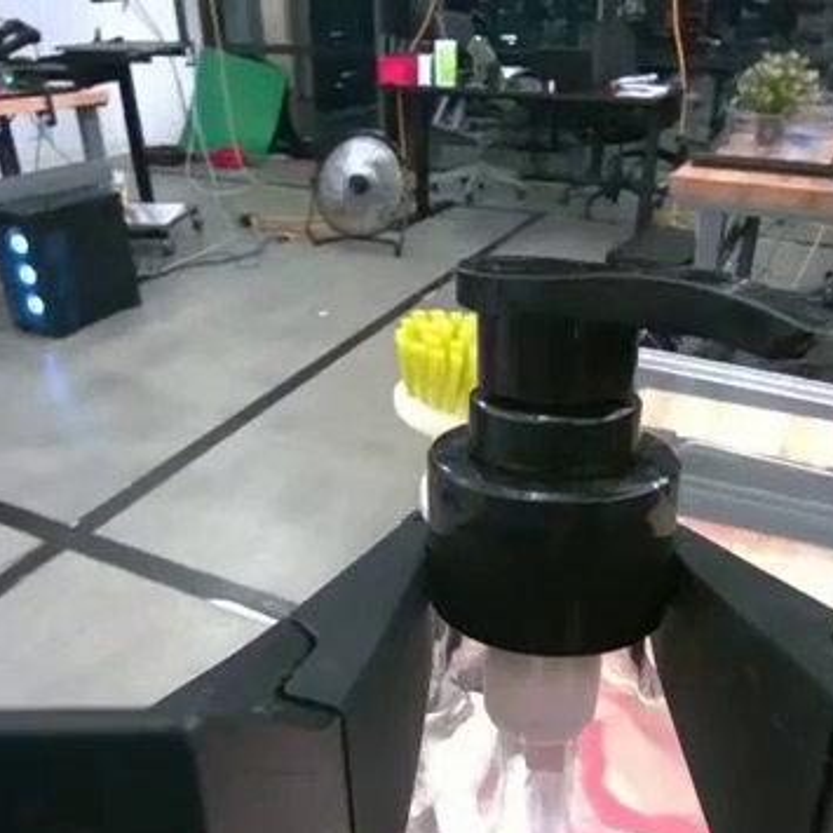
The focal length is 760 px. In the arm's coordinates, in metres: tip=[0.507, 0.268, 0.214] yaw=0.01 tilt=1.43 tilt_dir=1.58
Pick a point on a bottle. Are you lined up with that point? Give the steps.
Bottle: pixel (545, 585)
Spot straight below the gripper: (544, 562)
Offset right in the image ≈ -0.002 m
Offset up in the image ≈ -0.021 m
Image right, in the arm's axes = (cos(yaw), sin(yaw)) = (cos(0.01), sin(0.01)) = (1.000, 0.010)
Image up, in the arm's axes = (-sin(yaw), cos(yaw)) = (-0.010, 1.000)
Move = offset right * image right + offset up * image up = -0.002 * (1.000, 0.010) + (-0.021) * (-0.010, 1.000) = (-0.002, -0.021) m
Goal = tip + move = (0.507, 0.268) + (-0.002, -0.021) = (0.505, 0.247) m
Length of the move = sqrt((-0.002)^2 + (-0.021)^2) = 0.021 m
Lined up (within 0.02 m)? 0.021 >= 0.02, so no
